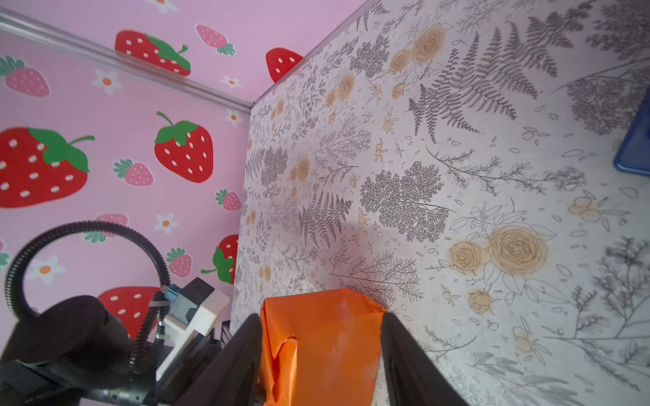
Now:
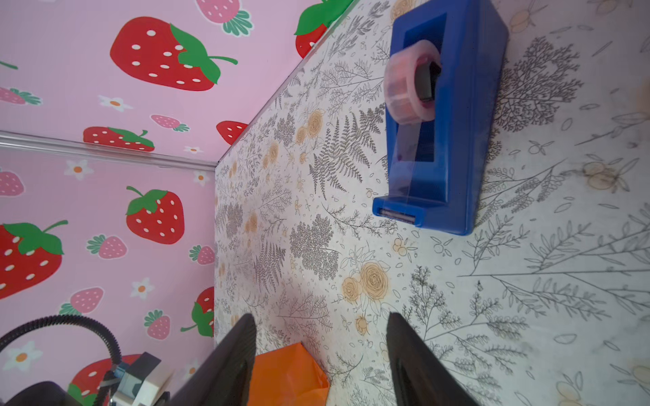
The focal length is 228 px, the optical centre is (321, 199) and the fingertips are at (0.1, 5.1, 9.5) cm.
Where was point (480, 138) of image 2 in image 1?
out of view
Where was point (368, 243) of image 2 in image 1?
[514, 201]
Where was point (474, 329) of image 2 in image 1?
out of view
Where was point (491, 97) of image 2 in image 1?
out of view
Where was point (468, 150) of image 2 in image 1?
out of view
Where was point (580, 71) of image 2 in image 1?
out of view
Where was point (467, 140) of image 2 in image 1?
out of view
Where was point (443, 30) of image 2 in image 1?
out of view
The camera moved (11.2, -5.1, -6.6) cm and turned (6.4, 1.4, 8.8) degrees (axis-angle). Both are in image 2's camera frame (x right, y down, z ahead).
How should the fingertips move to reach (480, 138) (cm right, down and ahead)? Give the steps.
Match in image 1: out of view, so can't triangulate
Depth by eye ~ 16.7 cm
Right of the camera ~ 11.7 cm
Down from the camera ~ -4.1 cm
Offset = (right, down, depth) - fingertips = (11.7, -4.1, 16.7) - (0.1, 5.1, 9.5) = (11.6, -9.2, 7.2) cm
Between the fingers? no
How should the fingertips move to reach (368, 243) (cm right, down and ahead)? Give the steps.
Match in image 1: (514, 201)
Lens distortion: small
With the camera's turn undone = (514, 201) rotated by (-6.4, -1.4, -8.8) degrees = (505, 198)
Parallax in x = 505 - 368 = 137 px
Pixels from centre = 505 - 321 = 184 px
Depth = (focal length * move right - pixels from centre * move ahead) / parallax = (228 * 11.2 - 184 * (-6.6)) / 137 = (2553.6 - (-1214.4)) / 137 = 3768 / 137 = 27.5 cm
Right of the camera ~ 5.7 cm
Down from the camera ~ 5.0 cm
Offset = (right, down, depth) - fingertips = (5.7, 5.0, 27.5) - (0.1, 5.1, 9.5) = (5.6, -0.1, 18.0) cm
Between the fingers? no
